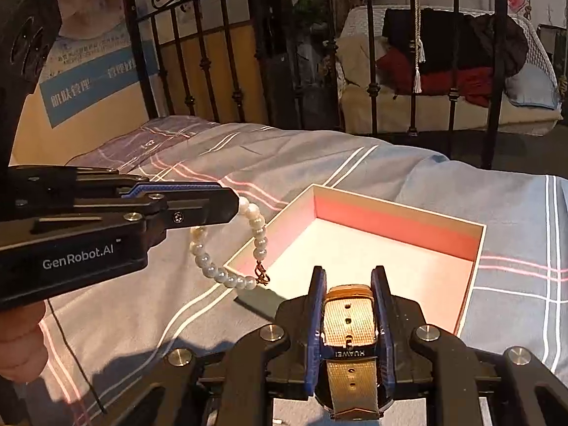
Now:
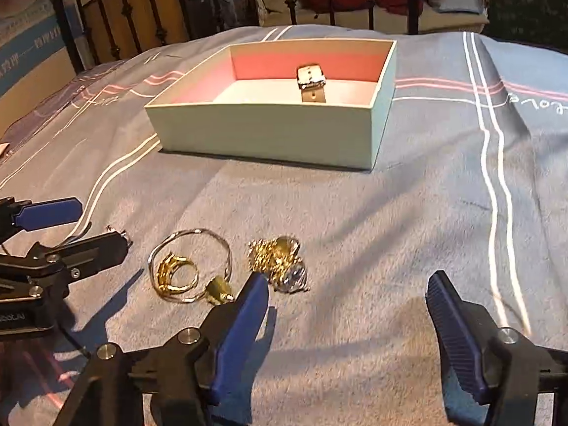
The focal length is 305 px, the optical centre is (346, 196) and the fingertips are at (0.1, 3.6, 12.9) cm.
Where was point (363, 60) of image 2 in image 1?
[451, 238]
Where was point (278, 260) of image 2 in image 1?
out of view
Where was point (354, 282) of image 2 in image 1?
out of view
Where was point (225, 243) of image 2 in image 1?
out of view
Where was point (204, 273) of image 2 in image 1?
out of view
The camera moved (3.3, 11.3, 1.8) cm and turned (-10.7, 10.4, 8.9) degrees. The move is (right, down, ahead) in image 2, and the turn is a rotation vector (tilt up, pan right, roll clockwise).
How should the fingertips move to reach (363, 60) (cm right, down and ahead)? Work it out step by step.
Same point in image 1: (451, 238)
Lens distortion: too large to triangulate
Estimated depth ≈ 29.5 cm
Right of the camera ≈ 1.8 cm
Down from the camera ≈ -14.1 cm
Offset = (right, down, depth) - fingertips = (1.8, -14.1, 29.5) - (0.1, 3.6, 12.9) = (1.7, -17.7, 16.6) cm
Between the fingers? no
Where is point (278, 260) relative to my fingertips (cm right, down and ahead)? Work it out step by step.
Same point in image 1: out of view, so can't triangulate
Estimated depth ≈ 14.6 cm
Right of the camera = (x - centre x) × depth / focal length = (278 - 346) × 14.6 / 305 = -3.3 cm
Down from the camera = (y - centre y) × depth / focal length = (260 - 196) × 14.6 / 305 = 3.1 cm
Offset = (right, down, depth) - fingertips = (-3.3, 3.1, 14.6) - (0.1, 3.6, 12.9) = (-3.4, -0.5, 1.7) cm
Between the fingers? no
